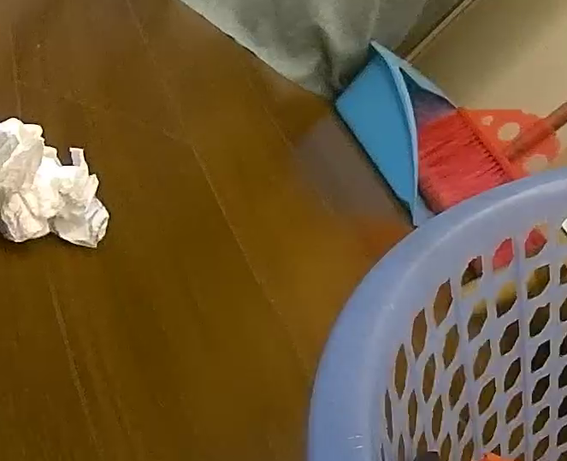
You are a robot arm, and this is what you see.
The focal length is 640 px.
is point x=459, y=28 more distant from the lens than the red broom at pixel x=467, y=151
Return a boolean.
true
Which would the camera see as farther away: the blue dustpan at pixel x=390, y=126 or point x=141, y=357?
the blue dustpan at pixel x=390, y=126
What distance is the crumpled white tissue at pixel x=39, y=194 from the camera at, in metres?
~0.254 m
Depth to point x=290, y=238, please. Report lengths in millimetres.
~446 mm
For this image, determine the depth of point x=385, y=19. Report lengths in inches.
~30.2 in
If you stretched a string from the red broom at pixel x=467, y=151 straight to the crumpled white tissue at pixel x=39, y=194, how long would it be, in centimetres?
~61.7 cm
